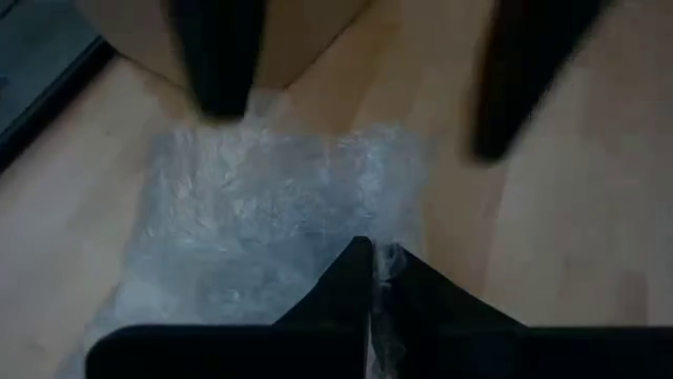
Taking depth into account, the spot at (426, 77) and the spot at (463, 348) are 12 inches apart.
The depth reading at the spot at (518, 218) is 9 inches.
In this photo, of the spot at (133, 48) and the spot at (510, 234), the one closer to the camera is the spot at (510, 234).
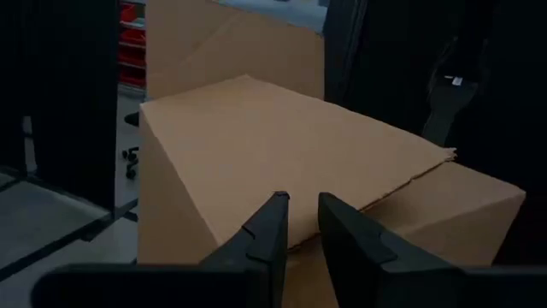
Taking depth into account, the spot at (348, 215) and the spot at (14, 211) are 78 inches apart.
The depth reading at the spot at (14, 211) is 57 inches.
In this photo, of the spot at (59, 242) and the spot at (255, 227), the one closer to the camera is the spot at (255, 227).
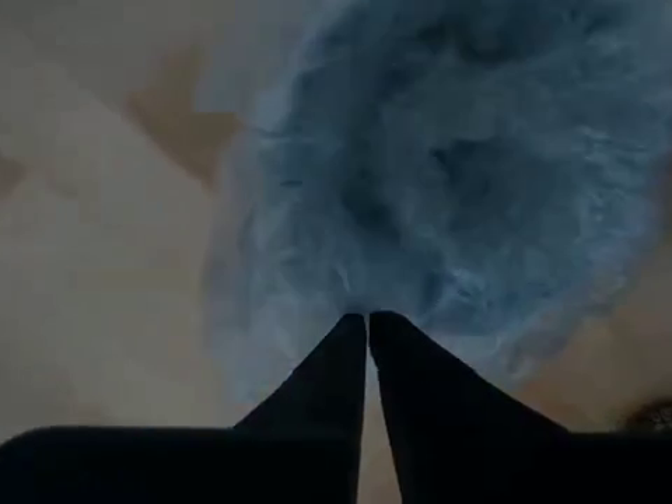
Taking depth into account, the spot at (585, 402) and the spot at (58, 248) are 11 inches apart.
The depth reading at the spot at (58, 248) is 7 inches.
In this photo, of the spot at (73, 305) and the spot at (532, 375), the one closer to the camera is the spot at (73, 305).
